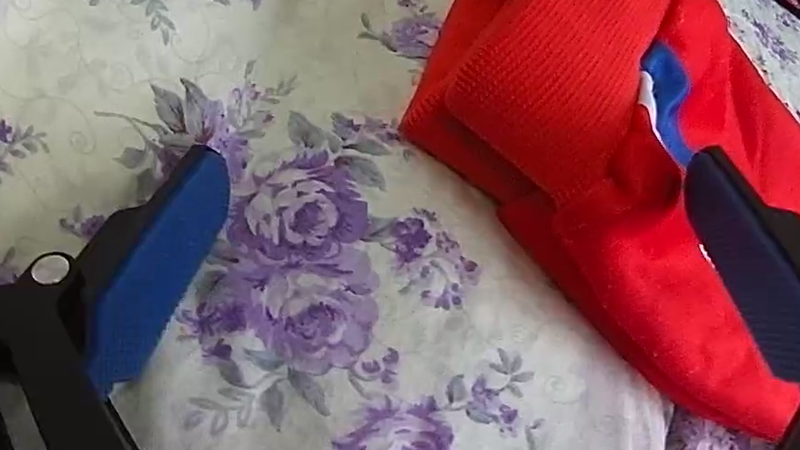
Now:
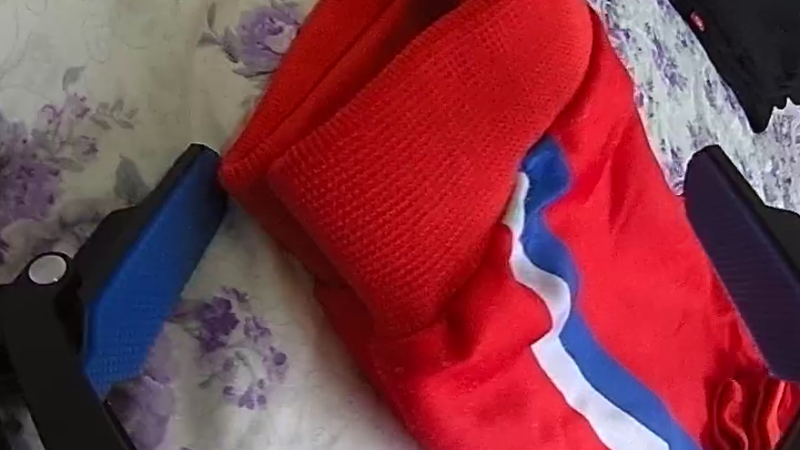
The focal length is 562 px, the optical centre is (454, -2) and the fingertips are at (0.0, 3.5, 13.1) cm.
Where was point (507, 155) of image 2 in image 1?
[627, 50]
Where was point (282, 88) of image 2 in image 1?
[439, 60]
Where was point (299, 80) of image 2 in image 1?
[451, 53]
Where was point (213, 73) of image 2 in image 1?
[377, 57]
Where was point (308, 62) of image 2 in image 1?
[455, 43]
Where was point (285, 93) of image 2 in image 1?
[442, 61]
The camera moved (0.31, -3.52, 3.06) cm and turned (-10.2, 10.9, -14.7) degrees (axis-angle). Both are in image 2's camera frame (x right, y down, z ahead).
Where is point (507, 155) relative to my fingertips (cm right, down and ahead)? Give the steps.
Same point in image 1: (627, 50)
Lens distortion: small
Corrected for the turn = (627, 50) rotated by (10.2, -10.9, 14.7) degrees = (510, -22)
Shift in y = -22 − 155 = -177 px
Pixels from centre = -22 − (-2) = -20 px
Depth = (focal length × move down − pixels from centre × move ahead) ÷ shift = (562 × (-3.52) − (-20) × 3.06) ÷ (-177) = (-1978.24 − (-61.2)) ÷ (-177) = -1917.04 ÷ (-177) = 10.8 cm
Right of the camera = (x − centre x) × depth ÷ focal length = (507 − 454) × 10.8 ÷ 562 = 1.0 cm
Down from the camera = (y − centre y) × depth ÷ focal length = (155 − (-2)) × 10.8 ÷ 562 = 3.0 cm
Offset = (right, down, depth) − fingertips = (1.0, 3.0, 10.8) − (0.0, 3.5, 13.1) = (1.0, -0.5, -2.3) cm
Between the fingers? yes
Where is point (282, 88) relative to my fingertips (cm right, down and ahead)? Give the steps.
Same point in image 1: (439, 60)
Lens distortion: small
Corrected for the turn = (439, 60) rotated by (10.2, -10.9, 14.7) degrees = (328, -59)
Shift in y = -59 − 88 = -147 px
Pixels from centre = -59 − (-2) = -57 px
Depth = (focal length × move down − pixels from centre × move ahead) ÷ shift = (562 × (-3.52) − (-57) × 3.06) ÷ (-147) = (-1978.24 − (-174.42)) ÷ (-147) = -1803.82 ÷ (-147) = 12.3 cm
Right of the camera ≈ -3.9 cm
Down from the camera ≈ 2.1 cm
Offset = (right, down, depth) − fingertips = (-3.9, 2.1, 12.3) − (0.0, 3.5, 13.1) = (-3.9, -1.4, -0.8) cm
Between the fingers? maybe
